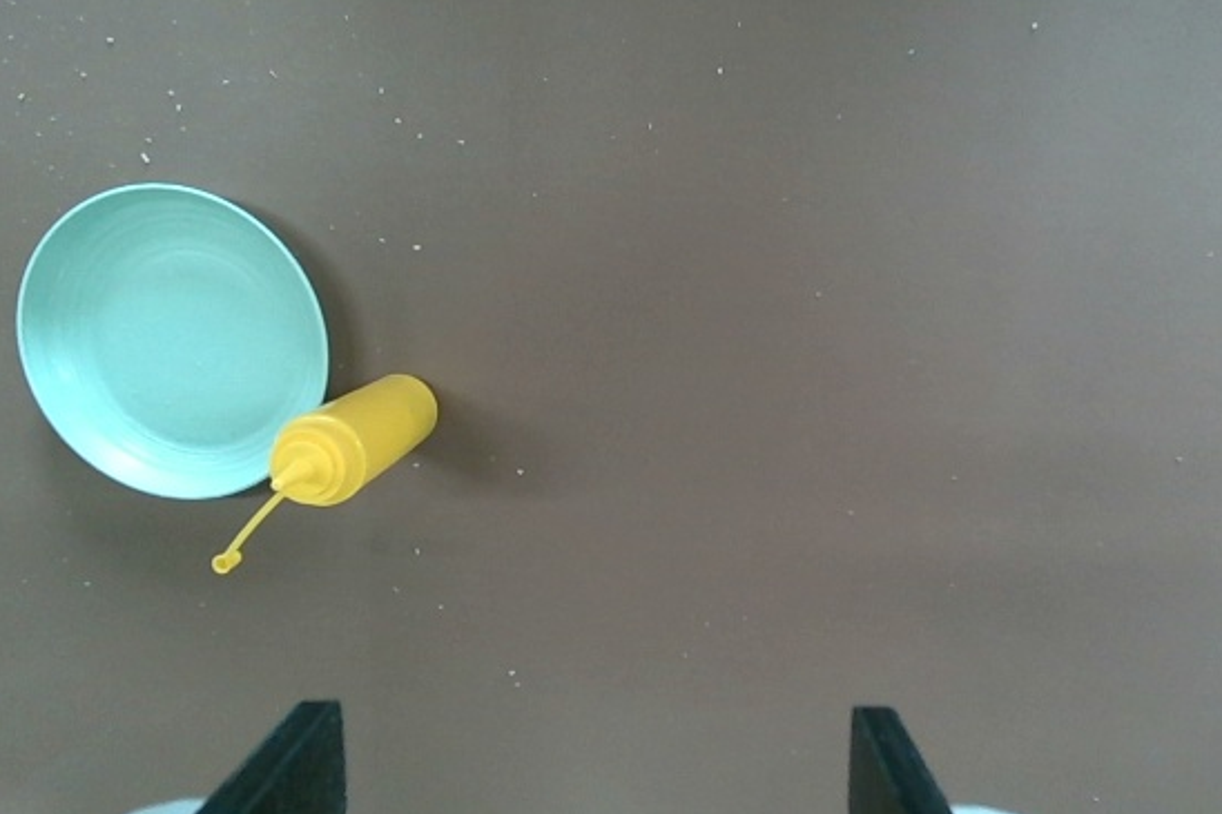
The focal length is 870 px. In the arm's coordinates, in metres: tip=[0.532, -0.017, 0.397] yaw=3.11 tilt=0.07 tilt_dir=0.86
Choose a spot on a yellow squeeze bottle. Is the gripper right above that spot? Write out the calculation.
Yellow squeeze bottle: at (342, 442)
Where the gripper would land: (670, 397)
Offset right in the picture ≈ -0.154 m
Offset up in the picture ≈ 0.002 m
Picture right, in the arm's axes = (cos(yaw), sin(yaw)) = (cos(3.11), sin(3.11)) = (-1.000, 0.032)
Picture up, in the arm's axes = (-sin(yaw), cos(yaw)) = (-0.032, -1.000)
Move = offset right × picture right + offset up × picture up = -0.154 × (-1.000, 0.032) + 0.002 × (-0.032, -1.000) = (0.154, -0.007) m
New position = tip + move = (0.532, -0.017) + (0.154, -0.007) = (0.686, -0.024) m
Length of the move = √(0.154² + (-0.007)²) = 0.154 m
Lined up (within 0.02 m)? 0.154 ≥ 0.02, so no
